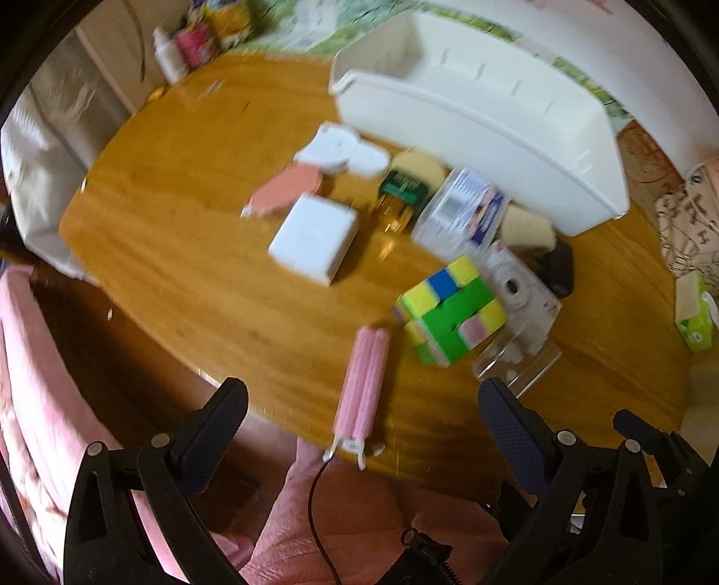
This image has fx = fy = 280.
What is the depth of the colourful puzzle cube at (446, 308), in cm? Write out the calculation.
Actual size ≈ 5.4 cm
Edge pixels: (427, 278), (472, 349)
Size in the image = √((472 - 427)² + (349 - 278)²) = 84 px
Depth = focal length × actual size / size in the image = 280 × 5.4 / 84 = 18.0 cm
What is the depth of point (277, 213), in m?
0.245
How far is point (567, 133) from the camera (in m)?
0.273
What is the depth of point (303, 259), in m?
0.208
